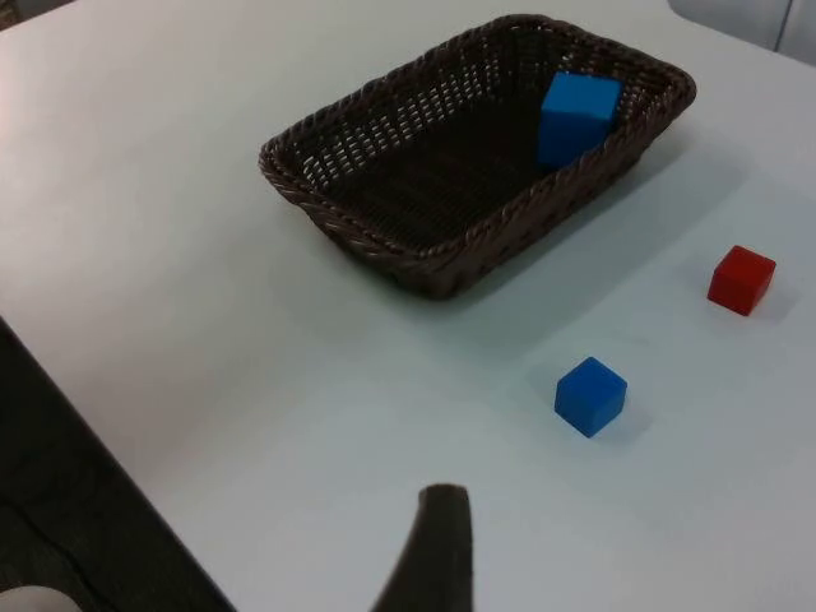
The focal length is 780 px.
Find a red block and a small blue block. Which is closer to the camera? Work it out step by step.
Red block: at (743, 274), depth: about 51.9 cm
Small blue block: at (590, 394), depth: about 45.9 cm
Comparison: 45.9 < 51.9
Closer to the camera: small blue block
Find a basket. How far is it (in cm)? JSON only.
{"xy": [417, 172], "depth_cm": 63.7}
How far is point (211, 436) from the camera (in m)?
0.49
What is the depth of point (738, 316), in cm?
53.2
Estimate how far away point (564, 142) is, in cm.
60.0
